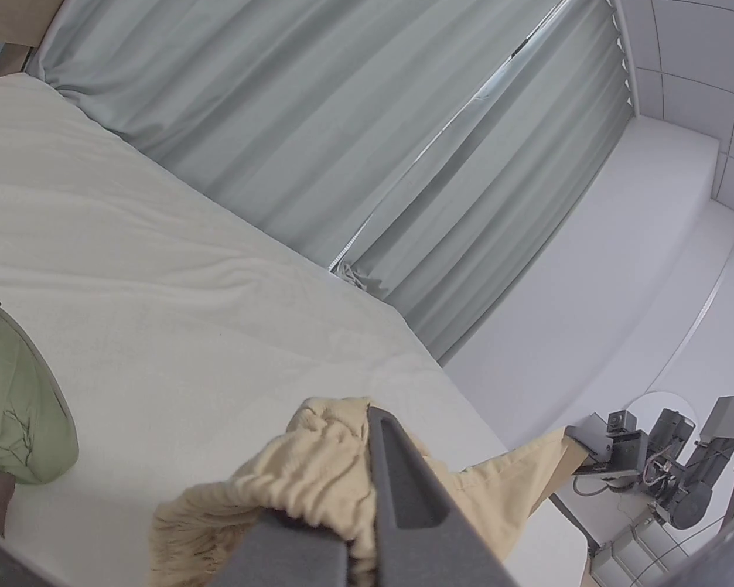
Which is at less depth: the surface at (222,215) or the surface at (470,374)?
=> surface at (222,215)
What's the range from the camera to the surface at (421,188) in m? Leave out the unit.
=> 1.36
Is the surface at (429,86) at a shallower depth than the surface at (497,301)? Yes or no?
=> Yes.
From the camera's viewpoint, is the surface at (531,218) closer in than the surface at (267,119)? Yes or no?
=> No.
